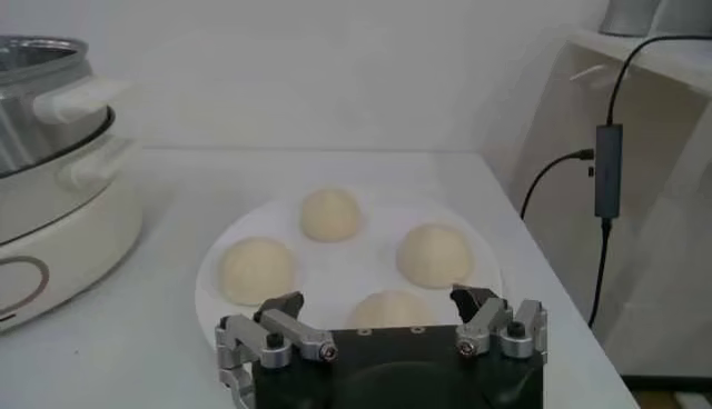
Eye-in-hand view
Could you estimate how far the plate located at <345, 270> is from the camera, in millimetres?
~417mm
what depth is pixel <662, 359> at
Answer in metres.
~0.59m
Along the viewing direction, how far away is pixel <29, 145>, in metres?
~0.31m
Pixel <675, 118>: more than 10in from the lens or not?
Yes
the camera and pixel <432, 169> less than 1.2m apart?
Yes
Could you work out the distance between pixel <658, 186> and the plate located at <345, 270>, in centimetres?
~42cm
